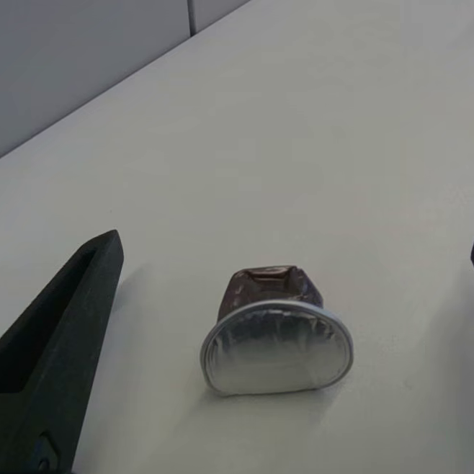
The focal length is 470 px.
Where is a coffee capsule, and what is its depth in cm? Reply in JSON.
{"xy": [276, 338], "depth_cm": 10.7}
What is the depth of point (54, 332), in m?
0.084
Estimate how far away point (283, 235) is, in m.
0.160
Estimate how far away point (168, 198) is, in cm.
16.9
